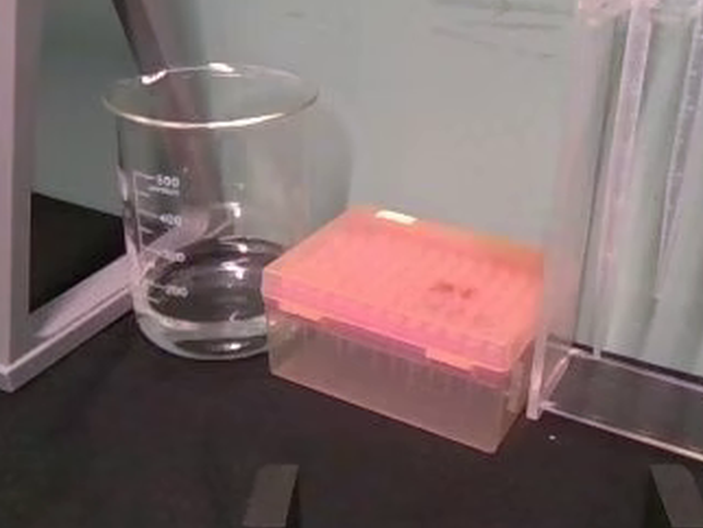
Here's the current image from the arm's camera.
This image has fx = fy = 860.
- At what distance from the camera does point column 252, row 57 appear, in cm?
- 44.4 cm
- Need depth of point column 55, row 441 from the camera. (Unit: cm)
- 35.8 cm
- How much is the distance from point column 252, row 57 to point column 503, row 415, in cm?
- 22.6 cm
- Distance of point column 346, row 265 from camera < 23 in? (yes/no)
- Yes
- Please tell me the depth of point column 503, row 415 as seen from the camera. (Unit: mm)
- 340 mm
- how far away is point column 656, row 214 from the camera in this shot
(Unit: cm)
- 36.3 cm
